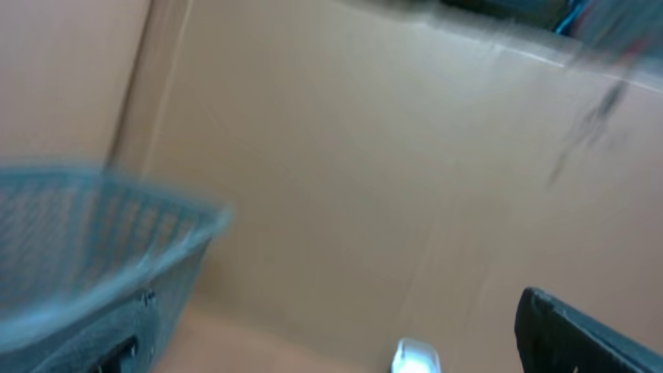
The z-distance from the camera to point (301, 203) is 75 cm.
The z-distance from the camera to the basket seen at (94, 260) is 62 cm.
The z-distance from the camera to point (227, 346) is 66 cm.
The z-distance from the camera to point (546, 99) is 67 cm.
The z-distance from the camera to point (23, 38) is 55 cm.
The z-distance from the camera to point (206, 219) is 59 cm.
